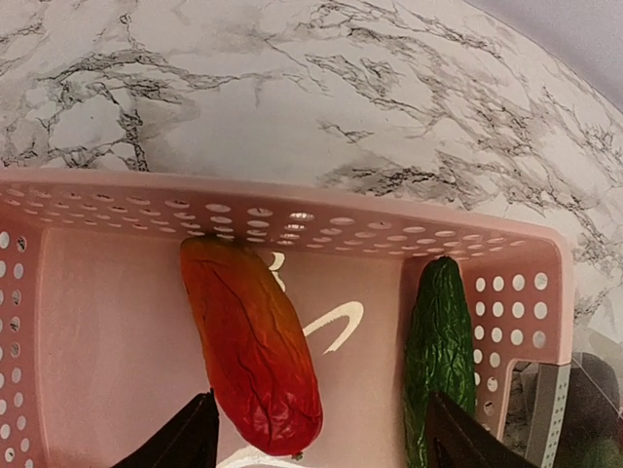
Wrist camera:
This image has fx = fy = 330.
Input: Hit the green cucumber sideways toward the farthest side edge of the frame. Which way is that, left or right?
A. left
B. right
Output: A
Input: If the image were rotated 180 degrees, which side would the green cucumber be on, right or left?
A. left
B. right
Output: A
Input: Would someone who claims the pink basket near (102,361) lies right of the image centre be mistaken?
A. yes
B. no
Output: A
